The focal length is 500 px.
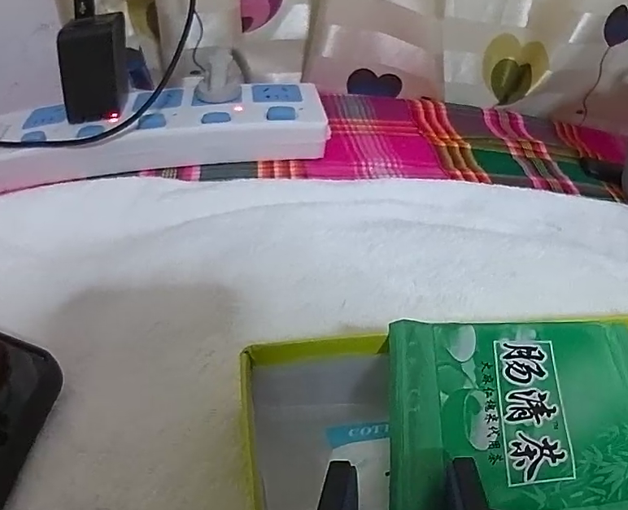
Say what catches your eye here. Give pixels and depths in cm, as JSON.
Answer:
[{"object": "white towel", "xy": [172, 274], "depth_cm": 21.7}, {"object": "white power strip", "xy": [154, 136], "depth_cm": 29.5}, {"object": "bright plaid cloth", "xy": [455, 142], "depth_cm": 36.8}, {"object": "black charger", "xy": [92, 65], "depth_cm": 27.9}]

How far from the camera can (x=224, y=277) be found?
0.217 m

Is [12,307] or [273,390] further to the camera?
[12,307]

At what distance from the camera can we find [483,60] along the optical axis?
0.393 metres

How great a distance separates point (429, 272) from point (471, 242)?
3.9 centimetres

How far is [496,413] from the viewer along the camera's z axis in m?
0.124

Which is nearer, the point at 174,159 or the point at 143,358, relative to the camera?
the point at 143,358

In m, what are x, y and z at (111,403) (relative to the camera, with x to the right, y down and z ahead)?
(-0.075, 0.050, 0.165)

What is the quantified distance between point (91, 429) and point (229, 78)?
0.256 m

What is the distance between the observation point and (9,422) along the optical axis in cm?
14.0

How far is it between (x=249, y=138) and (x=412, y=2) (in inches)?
6.69

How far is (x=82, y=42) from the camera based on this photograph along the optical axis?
26.8 centimetres

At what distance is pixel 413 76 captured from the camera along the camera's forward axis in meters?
0.400

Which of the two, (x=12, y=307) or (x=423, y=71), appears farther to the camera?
(x=423, y=71)

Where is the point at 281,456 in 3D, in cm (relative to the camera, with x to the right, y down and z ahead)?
(-1.0, 5.7, 13.6)

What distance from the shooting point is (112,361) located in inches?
7.08

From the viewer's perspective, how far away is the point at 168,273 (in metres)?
0.218

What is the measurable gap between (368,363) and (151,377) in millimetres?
82
